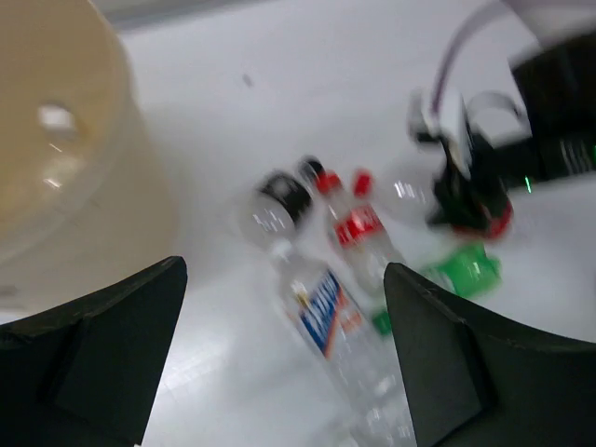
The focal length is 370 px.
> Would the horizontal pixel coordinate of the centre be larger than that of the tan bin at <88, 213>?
yes
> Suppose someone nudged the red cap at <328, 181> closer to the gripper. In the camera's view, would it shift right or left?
left
